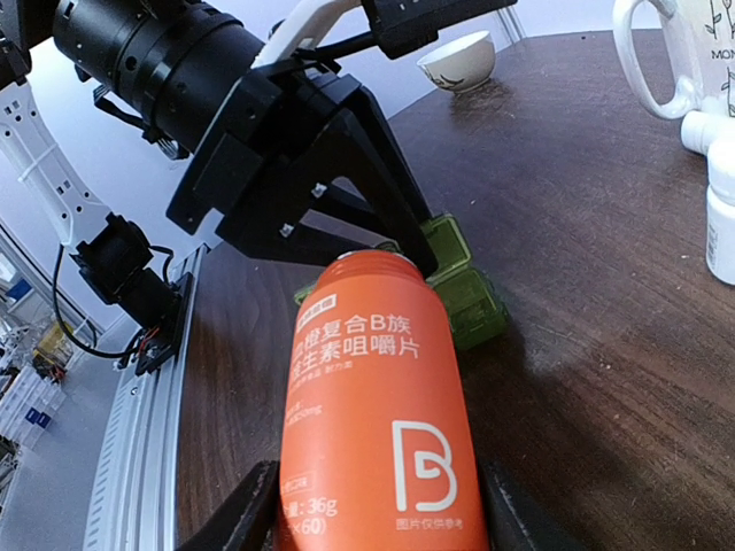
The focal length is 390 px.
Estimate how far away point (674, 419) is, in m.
0.10
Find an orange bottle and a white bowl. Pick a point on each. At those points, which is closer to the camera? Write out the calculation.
Orange bottle: at (379, 471), depth ≈ 7.0 cm
White bowl: at (461, 66), depth ≈ 45.9 cm
Comparison: 7.0 < 45.9
Closer: orange bottle
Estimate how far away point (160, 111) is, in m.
0.13
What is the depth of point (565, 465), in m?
0.12
